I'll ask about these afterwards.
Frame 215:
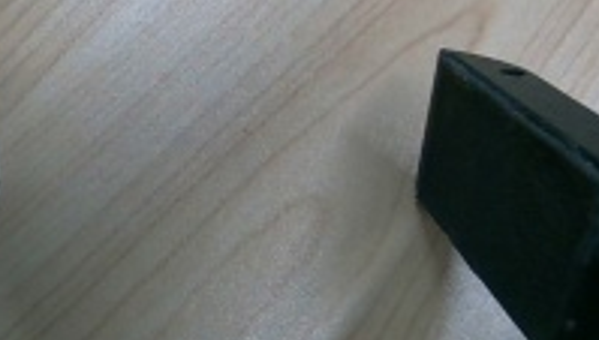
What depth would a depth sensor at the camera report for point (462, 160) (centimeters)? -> Around 9.1 centimetres.
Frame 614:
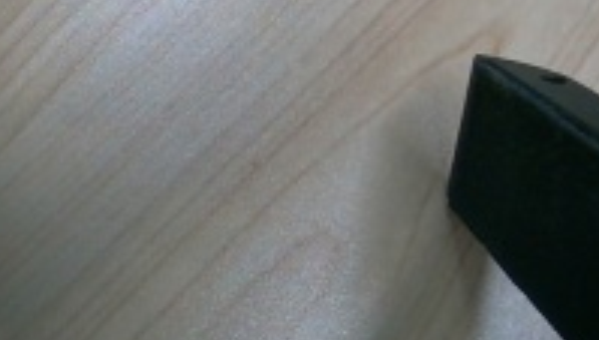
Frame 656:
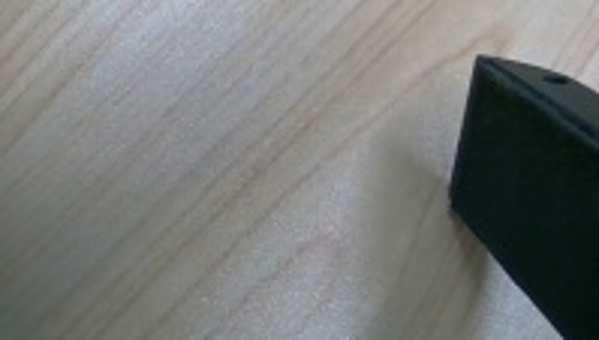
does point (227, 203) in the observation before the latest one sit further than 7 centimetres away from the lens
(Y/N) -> Y
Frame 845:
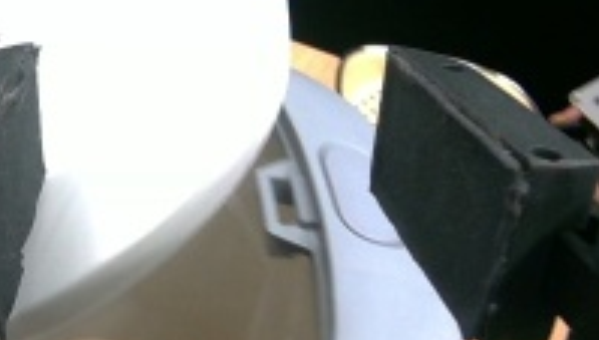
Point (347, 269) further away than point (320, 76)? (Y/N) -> N
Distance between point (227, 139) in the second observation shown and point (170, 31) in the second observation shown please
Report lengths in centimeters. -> Looks like 2.2 centimetres.
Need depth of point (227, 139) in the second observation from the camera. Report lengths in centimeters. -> It's roughly 10.7 centimetres from the lens.
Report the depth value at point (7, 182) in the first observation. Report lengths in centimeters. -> About 9.9 centimetres.
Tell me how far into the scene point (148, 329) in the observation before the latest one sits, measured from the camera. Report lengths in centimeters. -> Around 9.4 centimetres.
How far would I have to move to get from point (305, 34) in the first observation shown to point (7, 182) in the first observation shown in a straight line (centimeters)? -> Looks like 5.8 centimetres.
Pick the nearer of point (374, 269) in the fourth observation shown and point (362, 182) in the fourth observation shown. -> Point (374, 269) in the fourth observation shown, it seems.
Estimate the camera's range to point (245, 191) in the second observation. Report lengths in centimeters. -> 10.4 centimetres.
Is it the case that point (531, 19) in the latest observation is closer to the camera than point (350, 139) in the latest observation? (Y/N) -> N
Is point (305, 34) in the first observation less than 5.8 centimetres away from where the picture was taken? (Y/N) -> N
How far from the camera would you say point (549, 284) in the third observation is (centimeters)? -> The depth is 8.1 centimetres.
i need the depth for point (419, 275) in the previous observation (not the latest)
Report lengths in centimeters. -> 10.6 centimetres.
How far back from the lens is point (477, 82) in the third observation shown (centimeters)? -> Roughly 8.9 centimetres from the viewpoint.
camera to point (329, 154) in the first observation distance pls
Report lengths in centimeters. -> Roughly 11.2 centimetres.
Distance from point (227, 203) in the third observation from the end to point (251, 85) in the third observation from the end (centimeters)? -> Just about 2.1 centimetres.
